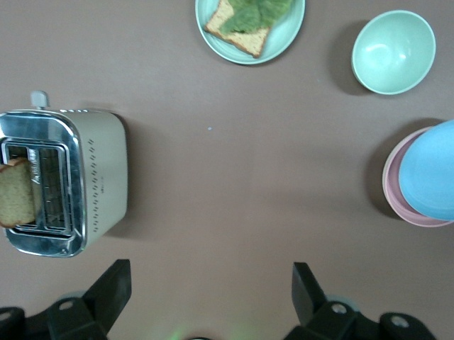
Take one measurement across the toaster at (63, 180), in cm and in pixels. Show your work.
Actual size: about 25.1 cm
Opposite edges: (63, 110), (63, 257)
Apparent size = 257 - 110 = 147 px
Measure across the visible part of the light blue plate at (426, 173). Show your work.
Actual size: about 15.7 cm
Opposite edges: (426, 132), (426, 215)
Apparent size = 215 - 132 = 83 px
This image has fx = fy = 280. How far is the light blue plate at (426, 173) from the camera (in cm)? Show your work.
Distance from the camera = focal length * actual size / apparent size = 280 * 15.7 / 83 = 53.0 cm
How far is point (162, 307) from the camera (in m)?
0.68
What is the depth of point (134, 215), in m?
0.63
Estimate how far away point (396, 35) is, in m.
0.49
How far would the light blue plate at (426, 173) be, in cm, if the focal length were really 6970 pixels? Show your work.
Distance from the camera = focal length * actual size / apparent size = 6970 * 15.7 / 83 = 1318.4 cm
